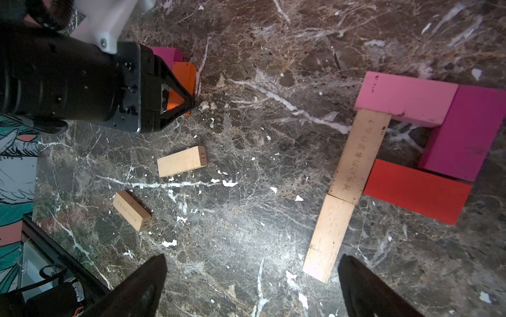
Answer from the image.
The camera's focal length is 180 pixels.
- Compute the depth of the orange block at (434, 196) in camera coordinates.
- 13.3 cm
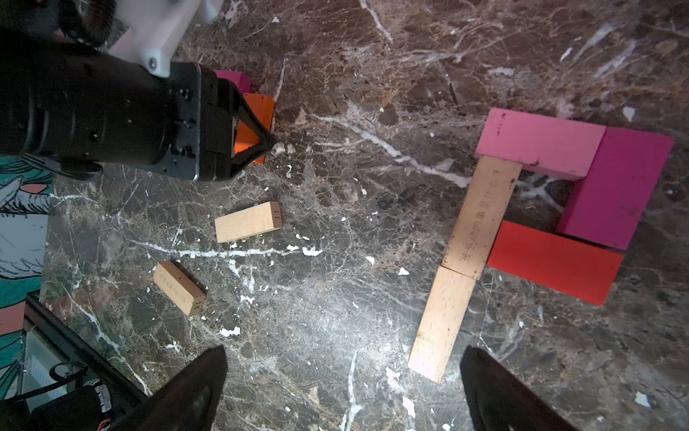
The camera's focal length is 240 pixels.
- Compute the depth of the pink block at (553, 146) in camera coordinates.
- 14.6 cm
